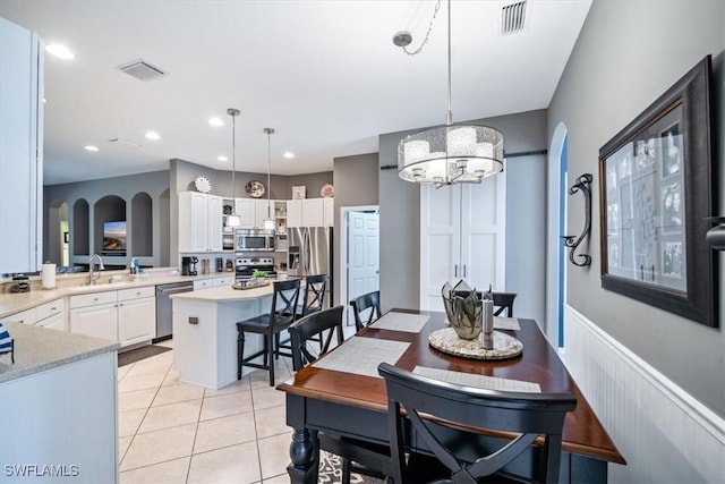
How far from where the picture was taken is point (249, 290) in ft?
11.4

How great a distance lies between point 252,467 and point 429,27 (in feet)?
10.1

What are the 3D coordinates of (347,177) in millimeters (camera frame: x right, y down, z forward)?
(-250, -1054, 5242)

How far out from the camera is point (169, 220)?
6133mm

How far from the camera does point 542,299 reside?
139 inches

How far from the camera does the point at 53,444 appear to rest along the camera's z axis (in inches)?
53.2

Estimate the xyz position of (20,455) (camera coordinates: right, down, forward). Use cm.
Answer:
(-133, 83, 125)

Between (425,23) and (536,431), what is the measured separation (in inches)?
91.9

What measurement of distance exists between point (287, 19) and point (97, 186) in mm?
7304

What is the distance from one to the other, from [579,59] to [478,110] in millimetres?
1340

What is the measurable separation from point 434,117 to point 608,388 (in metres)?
3.03

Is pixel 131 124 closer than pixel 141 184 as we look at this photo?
Yes

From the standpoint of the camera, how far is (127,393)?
2.99 m

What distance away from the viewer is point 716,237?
25.3 inches

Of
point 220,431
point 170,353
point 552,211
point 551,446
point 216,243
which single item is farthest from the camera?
point 216,243

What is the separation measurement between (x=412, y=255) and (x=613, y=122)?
2688 millimetres

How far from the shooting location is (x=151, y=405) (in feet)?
9.12

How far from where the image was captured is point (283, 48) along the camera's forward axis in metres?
2.36

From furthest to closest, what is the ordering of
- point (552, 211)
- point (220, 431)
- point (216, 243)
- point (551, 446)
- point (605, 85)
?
point (216, 243)
point (552, 211)
point (220, 431)
point (605, 85)
point (551, 446)

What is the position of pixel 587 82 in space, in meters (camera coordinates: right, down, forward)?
(1.48, -1.05, 2.11)

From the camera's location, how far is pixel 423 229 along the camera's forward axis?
392 cm

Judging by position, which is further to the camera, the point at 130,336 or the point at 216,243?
the point at 216,243

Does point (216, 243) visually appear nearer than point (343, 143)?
No
